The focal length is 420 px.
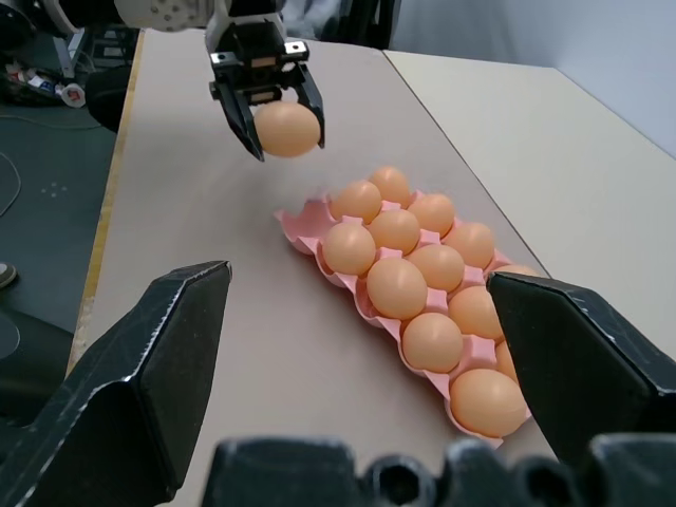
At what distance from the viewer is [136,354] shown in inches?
2.37

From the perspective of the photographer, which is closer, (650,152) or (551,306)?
(551,306)

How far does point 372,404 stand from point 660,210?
1.529 ft

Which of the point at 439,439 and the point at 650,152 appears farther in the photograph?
the point at 650,152

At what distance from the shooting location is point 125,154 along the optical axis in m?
0.407

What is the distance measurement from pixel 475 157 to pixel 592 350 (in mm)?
482

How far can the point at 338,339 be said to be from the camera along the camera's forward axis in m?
0.296

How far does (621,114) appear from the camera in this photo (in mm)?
680

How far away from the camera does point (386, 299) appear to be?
10.71 inches

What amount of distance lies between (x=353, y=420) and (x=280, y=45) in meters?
0.272

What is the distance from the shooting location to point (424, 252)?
311 millimetres

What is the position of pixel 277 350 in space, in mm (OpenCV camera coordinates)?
(-37, 67, 281)

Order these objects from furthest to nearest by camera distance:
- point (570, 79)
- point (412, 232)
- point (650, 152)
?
point (570, 79) → point (650, 152) → point (412, 232)

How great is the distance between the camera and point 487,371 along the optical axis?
0.252 meters

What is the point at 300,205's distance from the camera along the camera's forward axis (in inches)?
15.34

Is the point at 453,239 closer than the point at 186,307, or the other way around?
the point at 186,307

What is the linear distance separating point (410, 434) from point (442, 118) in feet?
1.461

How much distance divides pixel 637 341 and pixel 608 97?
2.646 feet

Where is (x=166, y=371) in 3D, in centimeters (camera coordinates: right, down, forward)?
(-2.5, 1.8, 6.4)

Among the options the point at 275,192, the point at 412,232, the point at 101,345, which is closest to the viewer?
the point at 101,345

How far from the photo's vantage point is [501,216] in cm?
43.4

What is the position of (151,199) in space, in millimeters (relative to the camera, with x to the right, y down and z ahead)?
(-157, -45, 364)

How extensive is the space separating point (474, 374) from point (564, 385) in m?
0.191
